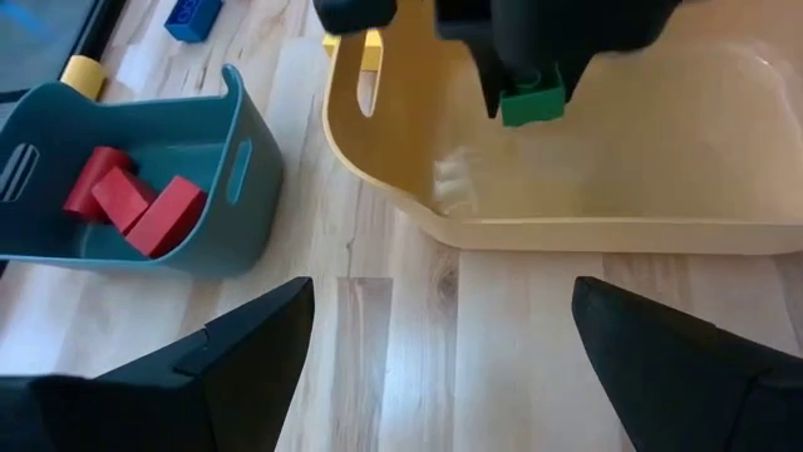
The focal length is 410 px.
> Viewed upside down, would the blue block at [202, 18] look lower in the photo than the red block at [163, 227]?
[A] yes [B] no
[A]
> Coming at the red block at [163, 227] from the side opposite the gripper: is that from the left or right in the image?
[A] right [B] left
[B]
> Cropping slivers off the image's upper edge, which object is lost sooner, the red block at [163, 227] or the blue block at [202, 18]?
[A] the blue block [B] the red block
[A]
